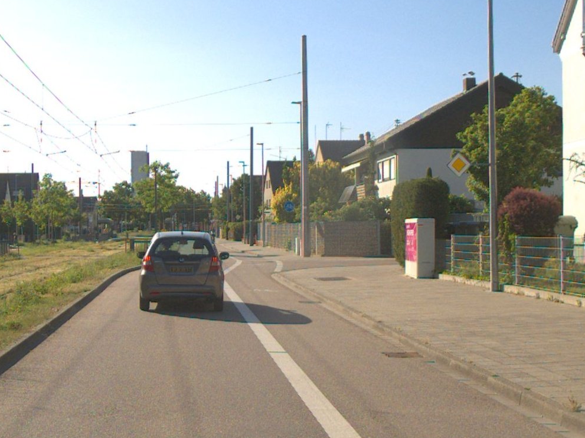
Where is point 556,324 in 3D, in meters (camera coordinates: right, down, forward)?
(3.98, 1.53, 14.85)

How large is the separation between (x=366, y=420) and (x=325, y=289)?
16.0m

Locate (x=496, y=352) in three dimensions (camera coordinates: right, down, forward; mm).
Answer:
(2510, 1581, 12080)

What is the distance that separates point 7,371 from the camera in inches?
415

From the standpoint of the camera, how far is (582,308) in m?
17.3

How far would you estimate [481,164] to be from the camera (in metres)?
27.2

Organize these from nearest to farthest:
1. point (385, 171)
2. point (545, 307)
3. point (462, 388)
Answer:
point (462, 388) → point (545, 307) → point (385, 171)

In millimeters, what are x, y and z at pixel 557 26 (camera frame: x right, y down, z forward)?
(8589, -5974, 32145)

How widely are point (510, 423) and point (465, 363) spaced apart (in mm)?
3035

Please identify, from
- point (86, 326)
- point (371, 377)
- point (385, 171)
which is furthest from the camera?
point (385, 171)

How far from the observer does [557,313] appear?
53.5 feet

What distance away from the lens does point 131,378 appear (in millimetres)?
10277

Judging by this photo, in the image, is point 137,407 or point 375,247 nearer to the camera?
point 137,407

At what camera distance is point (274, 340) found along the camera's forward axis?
1419 cm

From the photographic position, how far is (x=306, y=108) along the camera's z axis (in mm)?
54957

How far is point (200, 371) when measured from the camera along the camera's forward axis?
35.7ft

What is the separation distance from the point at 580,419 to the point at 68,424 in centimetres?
427

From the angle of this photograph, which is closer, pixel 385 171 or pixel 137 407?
pixel 137 407

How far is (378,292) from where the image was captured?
73.7 ft

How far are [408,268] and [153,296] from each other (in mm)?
13328

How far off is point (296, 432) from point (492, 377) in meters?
3.38

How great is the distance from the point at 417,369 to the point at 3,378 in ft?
15.7

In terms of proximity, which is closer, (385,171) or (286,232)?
(385,171)
